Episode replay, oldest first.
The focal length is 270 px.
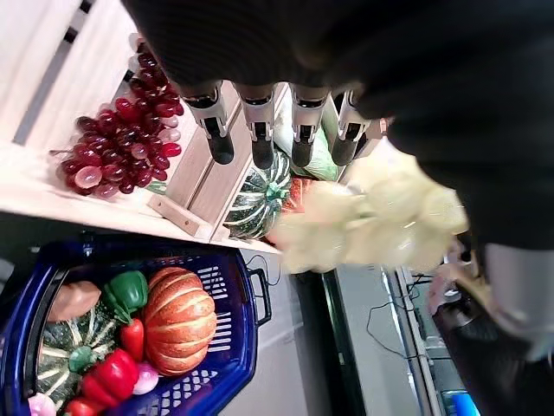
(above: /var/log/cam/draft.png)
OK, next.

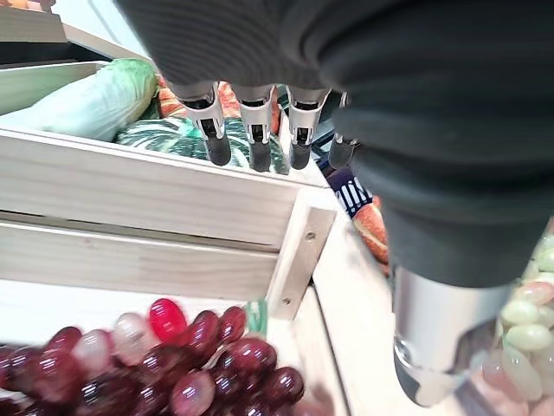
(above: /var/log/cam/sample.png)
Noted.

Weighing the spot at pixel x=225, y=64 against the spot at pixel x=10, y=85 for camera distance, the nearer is the spot at pixel x=225, y=64.
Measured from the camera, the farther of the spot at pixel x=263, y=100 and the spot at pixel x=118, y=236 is the spot at pixel x=118, y=236.
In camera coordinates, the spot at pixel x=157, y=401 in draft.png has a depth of 18.9 in.
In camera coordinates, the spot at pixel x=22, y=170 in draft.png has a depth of 10.6 in.
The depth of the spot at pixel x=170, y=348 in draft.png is 21.5 in.
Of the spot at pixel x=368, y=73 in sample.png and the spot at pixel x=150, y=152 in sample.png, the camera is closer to the spot at pixel x=368, y=73 in sample.png.
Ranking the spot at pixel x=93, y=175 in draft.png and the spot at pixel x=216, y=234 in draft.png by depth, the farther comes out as the spot at pixel x=216, y=234 in draft.png.
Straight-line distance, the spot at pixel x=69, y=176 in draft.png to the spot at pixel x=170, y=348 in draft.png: 15.3 in.
